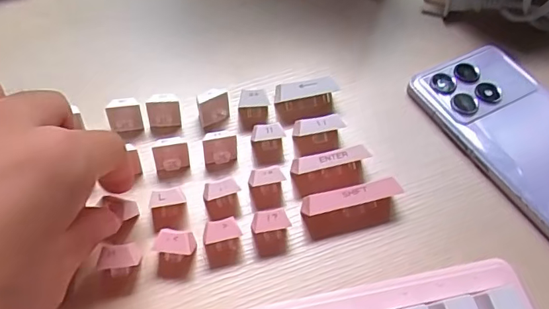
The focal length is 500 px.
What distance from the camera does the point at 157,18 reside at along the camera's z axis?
13.16 inches

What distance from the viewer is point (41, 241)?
15.1 cm

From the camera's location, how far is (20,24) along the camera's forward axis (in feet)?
1.075

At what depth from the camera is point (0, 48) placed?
0.314m

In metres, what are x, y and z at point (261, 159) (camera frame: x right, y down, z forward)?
(-0.007, 0.003, 0.277)

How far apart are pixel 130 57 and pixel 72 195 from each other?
176 millimetres

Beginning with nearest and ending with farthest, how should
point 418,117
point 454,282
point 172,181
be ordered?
point 454,282 → point 172,181 → point 418,117

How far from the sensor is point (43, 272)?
15.4 centimetres

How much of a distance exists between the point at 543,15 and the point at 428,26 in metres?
0.072

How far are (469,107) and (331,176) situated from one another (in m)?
0.093

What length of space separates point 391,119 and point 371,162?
35mm

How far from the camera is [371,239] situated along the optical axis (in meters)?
0.251

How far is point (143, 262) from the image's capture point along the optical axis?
0.235 meters

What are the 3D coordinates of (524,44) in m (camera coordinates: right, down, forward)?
(0.170, -0.074, 0.339)

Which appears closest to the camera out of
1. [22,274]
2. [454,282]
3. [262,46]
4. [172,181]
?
[22,274]

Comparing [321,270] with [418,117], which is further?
[418,117]

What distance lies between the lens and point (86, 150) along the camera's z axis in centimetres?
16.4

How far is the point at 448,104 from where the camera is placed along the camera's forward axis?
0.290 meters

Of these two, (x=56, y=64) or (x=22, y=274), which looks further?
(x=56, y=64)

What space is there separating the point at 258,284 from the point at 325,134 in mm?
92

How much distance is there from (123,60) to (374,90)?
0.159 meters

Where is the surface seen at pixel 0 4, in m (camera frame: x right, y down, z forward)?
(-0.185, -0.101, 0.338)

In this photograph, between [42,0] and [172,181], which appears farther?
[42,0]
